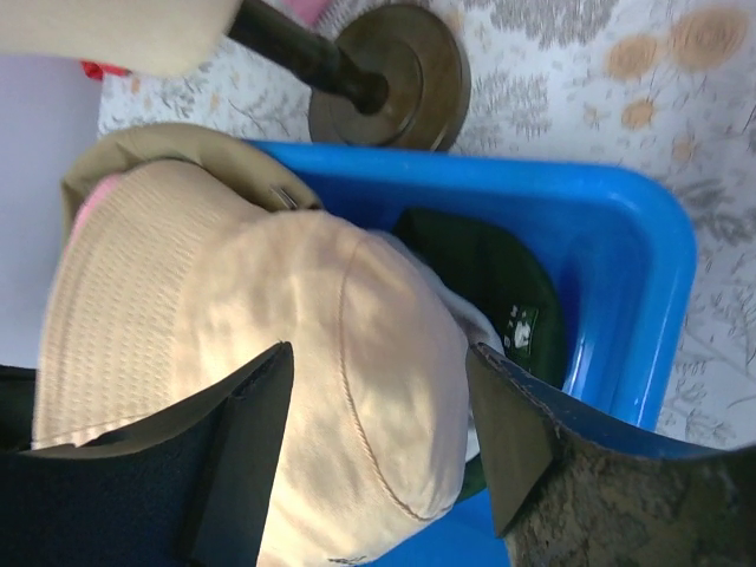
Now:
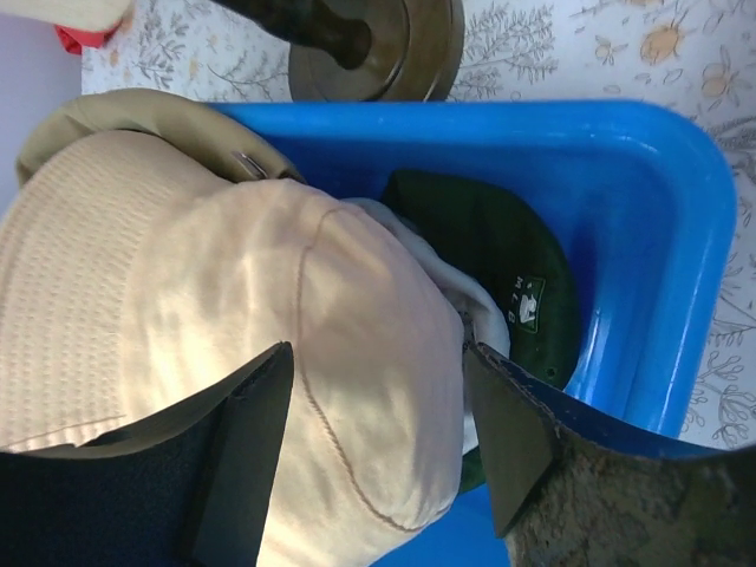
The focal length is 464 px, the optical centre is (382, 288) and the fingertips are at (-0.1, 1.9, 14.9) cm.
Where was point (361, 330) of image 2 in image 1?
[391, 342]
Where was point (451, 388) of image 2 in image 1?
[460, 398]
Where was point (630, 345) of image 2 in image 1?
[609, 371]
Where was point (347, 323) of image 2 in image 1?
[380, 336]
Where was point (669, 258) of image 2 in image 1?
[643, 295]
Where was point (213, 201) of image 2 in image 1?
[258, 227]
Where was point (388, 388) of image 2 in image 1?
[412, 392]
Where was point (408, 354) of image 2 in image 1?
[428, 365]
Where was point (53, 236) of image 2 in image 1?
[117, 250]
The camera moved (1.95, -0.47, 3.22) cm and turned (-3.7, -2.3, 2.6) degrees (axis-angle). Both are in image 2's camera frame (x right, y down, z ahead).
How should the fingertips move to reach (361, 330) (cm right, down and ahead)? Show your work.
Match in image 1: (391, 342)
Lens distortion: small
Corrected for the turn = (391, 342) rotated by (3.7, 2.3, -2.6) degrees = (411, 311)
Parallax in x = 411 − 361 = 50 px
Pixels from centre = 411 − 382 = 29 px
Depth = (focal length × move right − pixels from centre × move ahead) ÷ parallax = (464 × 1.95 − 29 × 3.22) ÷ 50 = (904.8 − 93.38) ÷ 50 = 811.42 ÷ 50 = 16.2 cm
Right of the camera = (x − centre x) × depth ÷ focal length = (361 − 382) × 16.2 ÷ 464 = -0.7 cm
Down from the camera = (y − centre y) × depth ÷ focal length = (330 − 288) × 16.2 ÷ 464 = 1.5 cm
Offset = (right, down, depth) − fingertips = (-0.7, 1.5, 16.2) − (-0.1, 1.9, 14.9) = (-0.6, -0.4, 1.3) cm
If I closed now, would that point be between the fingertips? maybe
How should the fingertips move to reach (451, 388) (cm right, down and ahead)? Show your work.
Match in image 1: (460, 398)
Lens distortion: small
Corrected for the turn = (460, 398) rotated by (3.7, 2.3, -2.6) degrees = (482, 363)
Parallax in x = 482 − 451 = 31 px
Pixels from centre = 482 − 382 = 100 px
Depth = (focal length × move right − pixels from centre × move ahead) ÷ parallax = (464 × 1.95 − 100 × 3.22) ÷ 31 = (904.8 − 322) ÷ 31 = 582.8 ÷ 31 = 18.8 cm
Right of the camera = (x − centre x) × depth ÷ focal length = (451 − 382) × 18.8 ÷ 464 = 2.8 cm
Down from the camera = (y − centre y) × depth ÷ focal length = (388 − 288) × 18.8 ÷ 464 = 4.1 cm
Offset = (right, down, depth) − fingertips = (2.8, 4.1, 18.8) − (-0.1, 1.9, 14.9) = (2.9, 2.2, 3.9) cm
If I closed now, would that point be between the fingertips? no
